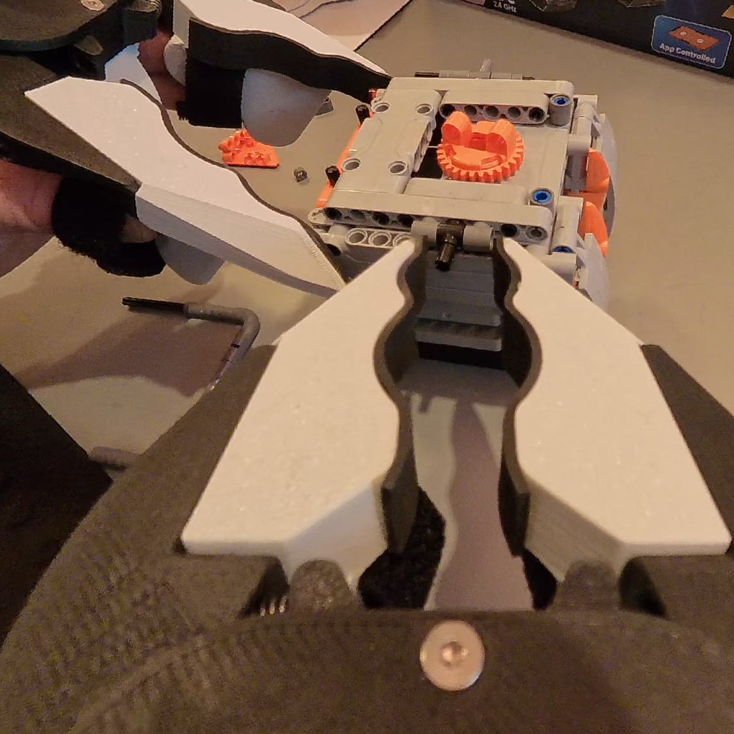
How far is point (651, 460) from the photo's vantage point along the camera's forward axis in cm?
7.0

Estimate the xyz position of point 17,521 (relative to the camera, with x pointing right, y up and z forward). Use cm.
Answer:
(-12.6, -5.4, 23.8)

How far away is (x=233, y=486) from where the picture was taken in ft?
0.250

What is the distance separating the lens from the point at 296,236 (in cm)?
16.1

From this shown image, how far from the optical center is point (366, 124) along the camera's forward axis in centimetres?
18.0

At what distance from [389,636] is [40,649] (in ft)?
0.116

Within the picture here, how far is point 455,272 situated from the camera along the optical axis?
0.159 m

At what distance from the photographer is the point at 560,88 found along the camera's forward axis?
0.162 metres

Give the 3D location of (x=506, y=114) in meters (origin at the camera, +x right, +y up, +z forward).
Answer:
(0.050, 0.090, 0.169)

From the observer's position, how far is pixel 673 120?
286 millimetres

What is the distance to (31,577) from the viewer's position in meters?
0.224

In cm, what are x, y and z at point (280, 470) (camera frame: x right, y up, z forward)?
(-1.0, -1.3, 7.7)

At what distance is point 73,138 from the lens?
6.04 inches
